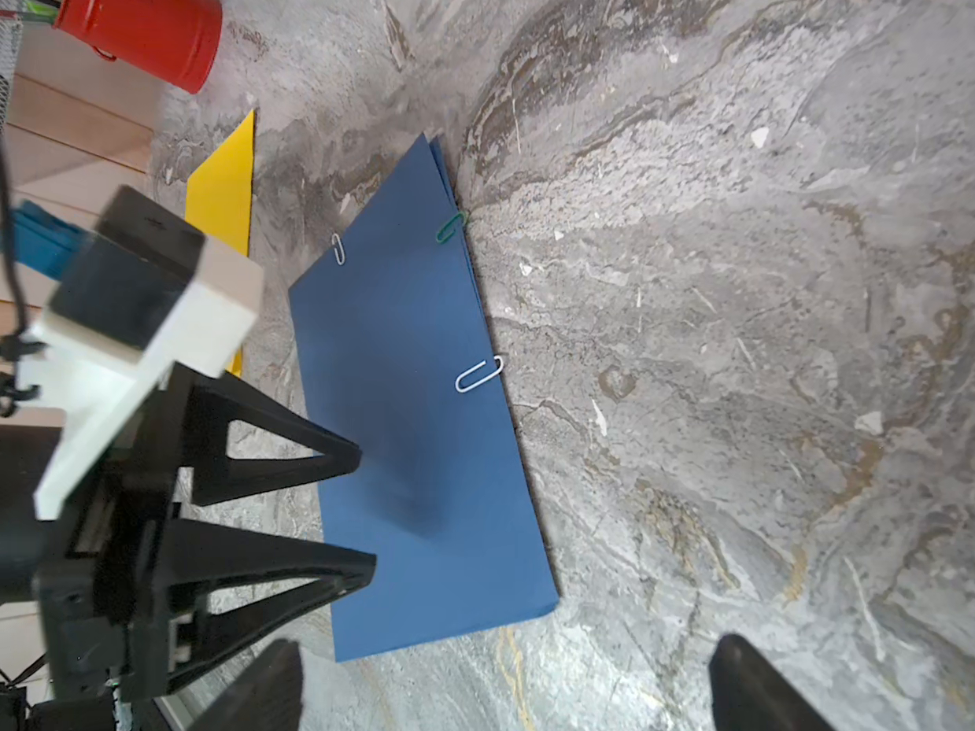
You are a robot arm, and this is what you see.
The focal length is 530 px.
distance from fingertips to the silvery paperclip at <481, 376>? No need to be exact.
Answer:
15cm
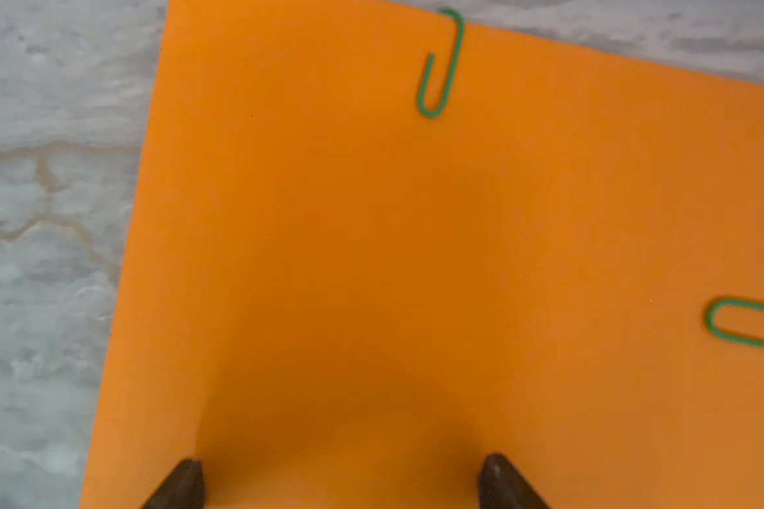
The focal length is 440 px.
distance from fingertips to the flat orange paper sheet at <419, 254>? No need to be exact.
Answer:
5cm
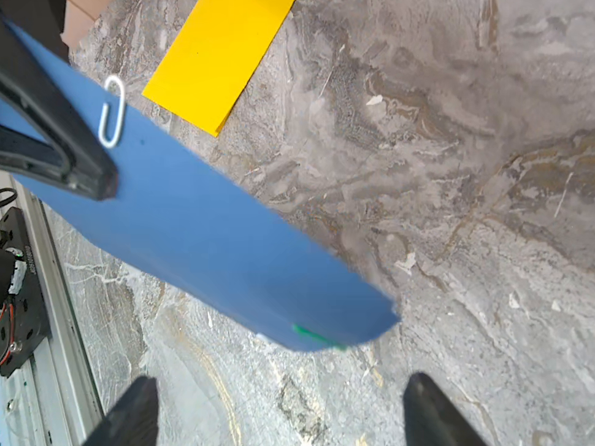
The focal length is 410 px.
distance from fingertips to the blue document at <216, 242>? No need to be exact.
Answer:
4cm
